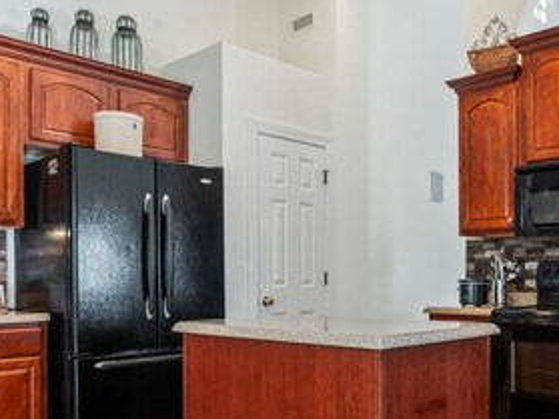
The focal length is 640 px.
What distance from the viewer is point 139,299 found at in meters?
3.63

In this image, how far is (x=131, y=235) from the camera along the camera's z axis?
3.64m

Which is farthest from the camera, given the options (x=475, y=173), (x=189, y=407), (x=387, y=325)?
(x=475, y=173)

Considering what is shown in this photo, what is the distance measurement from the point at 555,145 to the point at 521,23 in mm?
1079

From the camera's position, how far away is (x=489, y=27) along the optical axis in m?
4.11

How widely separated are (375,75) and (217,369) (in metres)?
3.15

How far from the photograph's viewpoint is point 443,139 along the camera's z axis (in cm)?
553

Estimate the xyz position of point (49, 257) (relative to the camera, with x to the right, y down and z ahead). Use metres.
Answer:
(-1.18, 0.27, 3.63)

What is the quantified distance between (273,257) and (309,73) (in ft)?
4.53

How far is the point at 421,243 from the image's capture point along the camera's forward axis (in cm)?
519

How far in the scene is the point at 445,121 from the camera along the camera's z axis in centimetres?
559

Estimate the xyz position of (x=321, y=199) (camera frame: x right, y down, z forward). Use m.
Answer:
(0.33, -0.07, 4.78)

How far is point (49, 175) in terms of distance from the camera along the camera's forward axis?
369 cm

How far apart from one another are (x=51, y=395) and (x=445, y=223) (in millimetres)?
3373

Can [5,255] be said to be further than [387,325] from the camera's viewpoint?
Yes

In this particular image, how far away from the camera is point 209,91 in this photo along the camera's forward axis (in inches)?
173

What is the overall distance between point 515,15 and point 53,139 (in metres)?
2.92

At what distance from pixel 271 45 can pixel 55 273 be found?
268 centimetres

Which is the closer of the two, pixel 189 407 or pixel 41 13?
pixel 189 407

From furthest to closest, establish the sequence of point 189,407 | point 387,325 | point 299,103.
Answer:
point 299,103 > point 189,407 > point 387,325

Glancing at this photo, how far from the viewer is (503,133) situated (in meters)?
3.71

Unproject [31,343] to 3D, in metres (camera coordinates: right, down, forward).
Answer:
(-1.24, 0.70, 3.49)

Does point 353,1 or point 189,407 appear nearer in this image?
point 189,407
